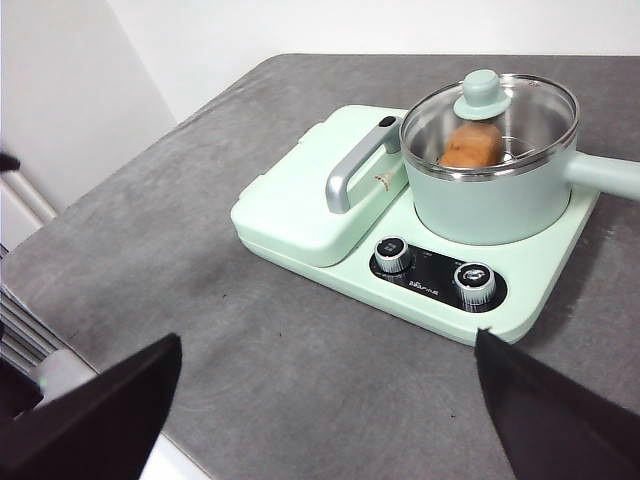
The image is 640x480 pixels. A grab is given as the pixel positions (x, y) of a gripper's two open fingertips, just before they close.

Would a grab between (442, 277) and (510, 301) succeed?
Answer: Yes

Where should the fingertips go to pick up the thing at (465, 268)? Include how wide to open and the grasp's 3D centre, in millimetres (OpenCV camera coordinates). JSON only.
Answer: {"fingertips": [[443, 289], [508, 284]], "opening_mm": 54, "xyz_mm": [129, 42, 394]}

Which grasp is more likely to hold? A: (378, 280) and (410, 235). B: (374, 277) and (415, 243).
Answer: B

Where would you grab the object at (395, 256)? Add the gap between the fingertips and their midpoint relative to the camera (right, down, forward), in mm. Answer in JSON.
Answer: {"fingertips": [[375, 236], [414, 281]], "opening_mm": 77, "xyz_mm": [65, 19, 446]}

